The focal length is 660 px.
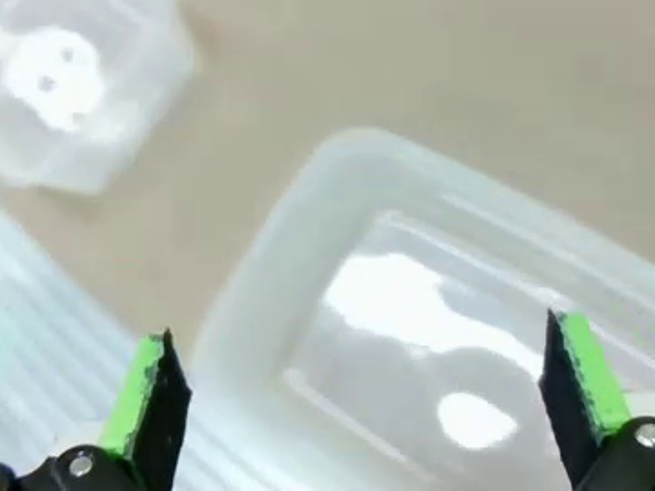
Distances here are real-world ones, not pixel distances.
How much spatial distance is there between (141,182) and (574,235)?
358mm

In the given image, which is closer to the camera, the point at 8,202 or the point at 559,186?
the point at 559,186

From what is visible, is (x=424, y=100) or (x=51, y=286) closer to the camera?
(x=424, y=100)

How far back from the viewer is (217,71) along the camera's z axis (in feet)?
1.846

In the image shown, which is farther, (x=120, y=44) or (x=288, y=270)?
(x=120, y=44)

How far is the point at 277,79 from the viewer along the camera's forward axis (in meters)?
0.547

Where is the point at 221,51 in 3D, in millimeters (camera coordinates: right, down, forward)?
(-96, -171, 567)

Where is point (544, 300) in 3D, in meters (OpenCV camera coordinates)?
(0.155, 0.041, 0.456)

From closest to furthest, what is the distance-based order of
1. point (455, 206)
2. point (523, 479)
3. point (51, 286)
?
1. point (523, 479)
2. point (455, 206)
3. point (51, 286)

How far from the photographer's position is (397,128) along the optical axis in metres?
0.513

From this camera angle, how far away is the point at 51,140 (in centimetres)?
59.3

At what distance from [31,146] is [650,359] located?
572 mm

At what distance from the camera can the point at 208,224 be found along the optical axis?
533 millimetres

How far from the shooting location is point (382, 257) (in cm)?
49.3

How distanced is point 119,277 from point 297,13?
0.276 m

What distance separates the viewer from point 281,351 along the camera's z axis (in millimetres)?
496

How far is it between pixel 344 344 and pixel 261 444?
0.099 m

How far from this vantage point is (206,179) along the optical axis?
54.2 cm

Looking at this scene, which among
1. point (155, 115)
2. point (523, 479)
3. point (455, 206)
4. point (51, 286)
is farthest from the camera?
point (51, 286)

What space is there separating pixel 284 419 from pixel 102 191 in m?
0.257

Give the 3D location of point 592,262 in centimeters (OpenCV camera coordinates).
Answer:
(19.1, 1.5, 45.3)

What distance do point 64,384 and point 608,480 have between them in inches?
27.38

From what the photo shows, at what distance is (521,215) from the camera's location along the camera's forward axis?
474mm
